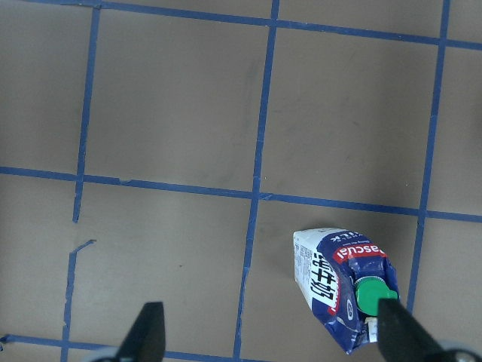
* **lateral gap from the gripper to the green cap at <372, 288>:** 10 cm to the right
* **the green cap at <372, 288> forward distance from tips along the approach axis:** 14 cm
